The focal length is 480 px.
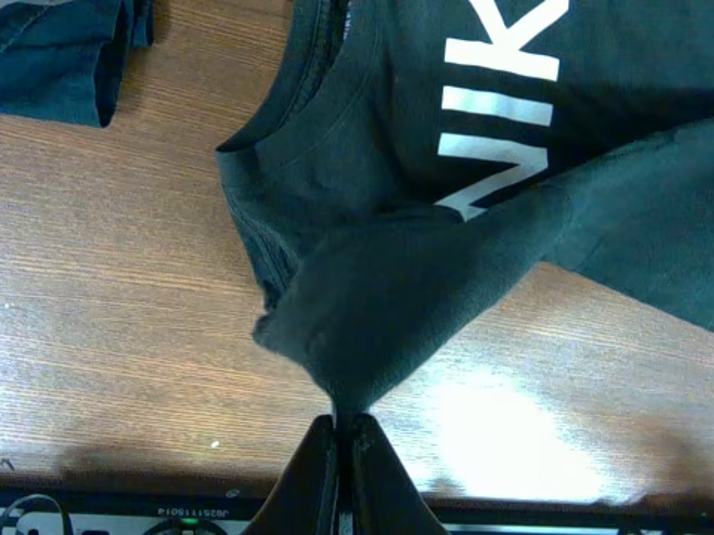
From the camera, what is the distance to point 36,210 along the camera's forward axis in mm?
275

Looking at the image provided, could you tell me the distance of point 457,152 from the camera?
0.321 meters

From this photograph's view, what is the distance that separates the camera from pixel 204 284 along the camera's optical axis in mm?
306

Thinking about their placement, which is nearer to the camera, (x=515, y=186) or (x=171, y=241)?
(x=171, y=241)

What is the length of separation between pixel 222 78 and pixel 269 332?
0.517 feet

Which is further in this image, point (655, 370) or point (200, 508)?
point (655, 370)

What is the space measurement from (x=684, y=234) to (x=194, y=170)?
1.146 ft

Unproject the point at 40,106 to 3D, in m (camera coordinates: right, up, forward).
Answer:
(-0.165, 0.084, 0.248)

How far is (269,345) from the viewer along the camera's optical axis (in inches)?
12.23

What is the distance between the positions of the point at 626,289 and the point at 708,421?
0.549 ft

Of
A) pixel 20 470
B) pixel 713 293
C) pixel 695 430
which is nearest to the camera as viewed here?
pixel 20 470

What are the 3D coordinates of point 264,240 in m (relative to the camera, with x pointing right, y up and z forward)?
(-0.059, 0.017, 0.304)

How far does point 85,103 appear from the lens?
9.76 inches

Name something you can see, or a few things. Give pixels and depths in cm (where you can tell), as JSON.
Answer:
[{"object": "bunched T-shirt", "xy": [512, 223]}, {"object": "dark blue garment", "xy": [21, 60], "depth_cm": 24.5}]

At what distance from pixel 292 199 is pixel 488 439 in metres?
0.241

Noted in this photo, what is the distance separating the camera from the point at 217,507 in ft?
1.046

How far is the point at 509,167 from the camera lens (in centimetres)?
33.0

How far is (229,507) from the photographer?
32.1 cm
